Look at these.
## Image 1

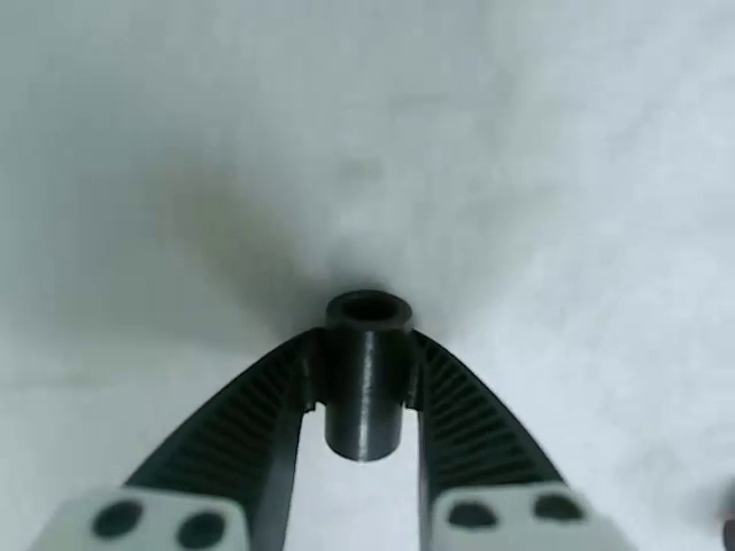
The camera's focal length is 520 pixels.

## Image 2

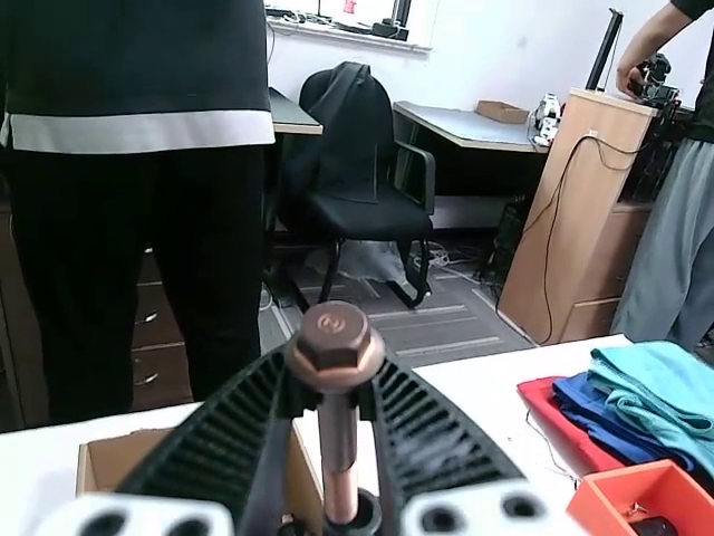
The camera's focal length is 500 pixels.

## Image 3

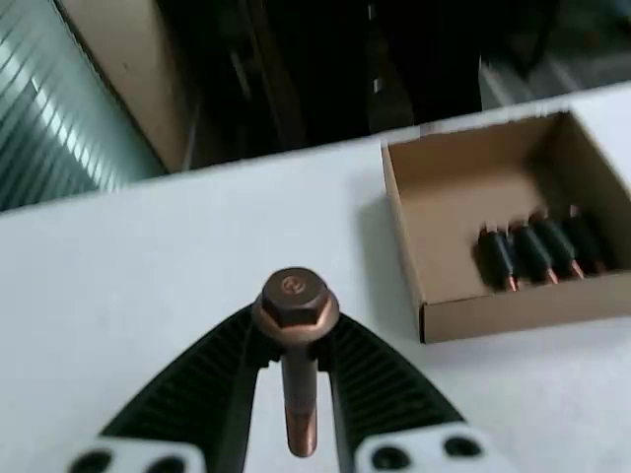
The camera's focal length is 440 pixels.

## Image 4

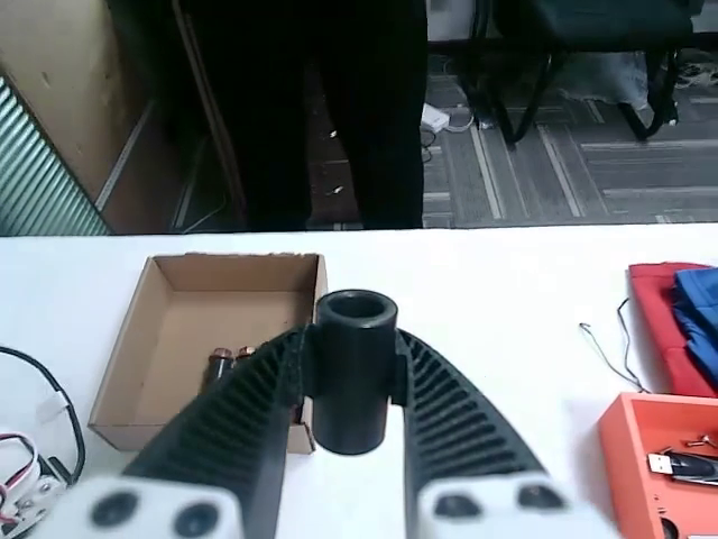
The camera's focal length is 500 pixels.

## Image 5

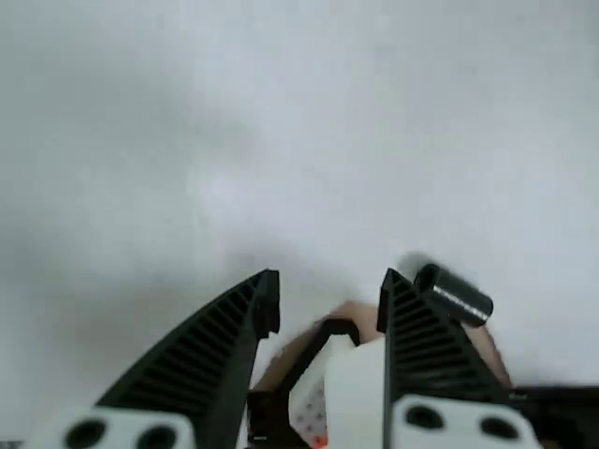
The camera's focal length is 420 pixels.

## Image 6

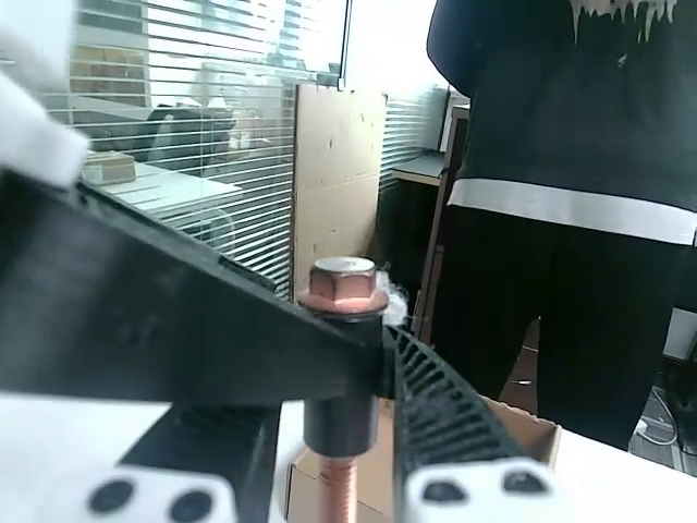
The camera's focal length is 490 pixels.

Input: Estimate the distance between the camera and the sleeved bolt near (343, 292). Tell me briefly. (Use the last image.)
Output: Close to 12.5 centimeters.
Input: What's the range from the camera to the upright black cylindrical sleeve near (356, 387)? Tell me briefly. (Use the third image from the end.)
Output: 14.1 centimeters or so.
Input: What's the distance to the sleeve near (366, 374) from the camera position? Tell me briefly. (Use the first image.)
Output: Close to 12.9 centimeters.
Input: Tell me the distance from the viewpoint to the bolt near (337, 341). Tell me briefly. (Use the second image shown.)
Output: 11.1 centimeters.
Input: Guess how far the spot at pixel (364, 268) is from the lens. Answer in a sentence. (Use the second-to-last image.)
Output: It's about 20.1 centimeters away.
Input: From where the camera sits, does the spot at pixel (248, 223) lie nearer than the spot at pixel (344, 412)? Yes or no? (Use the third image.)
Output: No.
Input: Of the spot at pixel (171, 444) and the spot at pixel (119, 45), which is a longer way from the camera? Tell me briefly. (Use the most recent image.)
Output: The spot at pixel (119, 45), I'd say.
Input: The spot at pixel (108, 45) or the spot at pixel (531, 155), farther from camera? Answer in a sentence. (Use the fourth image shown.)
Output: That would be the spot at pixel (531, 155).
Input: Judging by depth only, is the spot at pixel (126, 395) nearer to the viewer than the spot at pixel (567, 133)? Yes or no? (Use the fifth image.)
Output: Yes.
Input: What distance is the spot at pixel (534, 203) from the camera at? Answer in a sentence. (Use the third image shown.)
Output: The camera is 36.3 centimeters from the spot at pixel (534, 203).
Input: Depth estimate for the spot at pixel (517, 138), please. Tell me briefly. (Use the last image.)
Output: Approximately 73.0 centimeters.
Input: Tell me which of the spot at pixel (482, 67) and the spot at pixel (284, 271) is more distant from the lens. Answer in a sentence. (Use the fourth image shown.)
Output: The spot at pixel (482, 67) lies farther out.
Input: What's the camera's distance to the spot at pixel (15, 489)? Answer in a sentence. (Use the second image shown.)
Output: It's 37.0 centimeters away.
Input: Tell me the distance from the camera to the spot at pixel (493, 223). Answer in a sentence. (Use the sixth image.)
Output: Its depth is about 80.0 centimeters.
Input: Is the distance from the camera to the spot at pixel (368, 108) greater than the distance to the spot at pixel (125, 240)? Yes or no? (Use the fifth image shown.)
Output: No.
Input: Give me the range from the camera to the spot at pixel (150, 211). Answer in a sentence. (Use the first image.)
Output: It's roughly 14.6 centimeters from the lens.
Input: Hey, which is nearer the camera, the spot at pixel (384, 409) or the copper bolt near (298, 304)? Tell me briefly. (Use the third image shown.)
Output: the spot at pixel (384, 409)
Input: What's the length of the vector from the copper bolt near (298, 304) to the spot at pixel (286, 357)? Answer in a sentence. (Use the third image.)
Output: They're about 1.8 centimeters apart.
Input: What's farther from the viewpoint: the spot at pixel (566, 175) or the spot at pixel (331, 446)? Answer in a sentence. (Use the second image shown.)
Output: The spot at pixel (566, 175), it's more distant.
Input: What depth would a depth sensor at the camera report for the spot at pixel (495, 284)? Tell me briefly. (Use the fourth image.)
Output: 46.1 centimeters, roughly.
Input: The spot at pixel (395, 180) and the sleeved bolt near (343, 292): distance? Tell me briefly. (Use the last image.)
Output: approx 163.6 centimeters
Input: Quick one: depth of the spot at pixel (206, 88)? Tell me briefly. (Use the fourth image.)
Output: About 119.2 centimeters from the camera.
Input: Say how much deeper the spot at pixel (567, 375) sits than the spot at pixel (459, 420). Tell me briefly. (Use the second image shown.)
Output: Roughly 49.9 centimeters farther from the camera.
